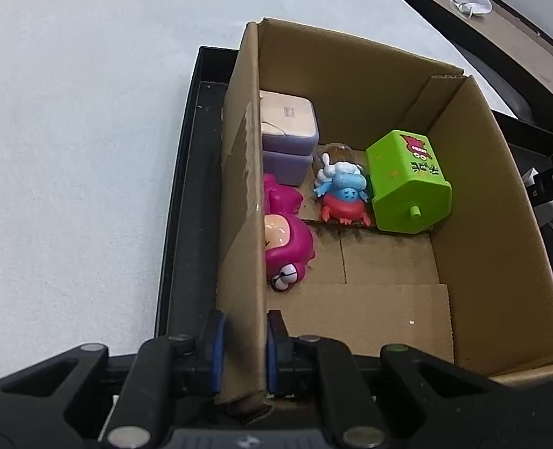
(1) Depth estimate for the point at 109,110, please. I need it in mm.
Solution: 274 mm
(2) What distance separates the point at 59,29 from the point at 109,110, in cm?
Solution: 13.2 cm
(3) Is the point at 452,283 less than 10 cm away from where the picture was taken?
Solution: No
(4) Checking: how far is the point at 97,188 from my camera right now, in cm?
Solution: 23.9 cm
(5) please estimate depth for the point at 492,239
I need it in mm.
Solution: 213 mm
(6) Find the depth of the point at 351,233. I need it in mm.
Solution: 258 mm
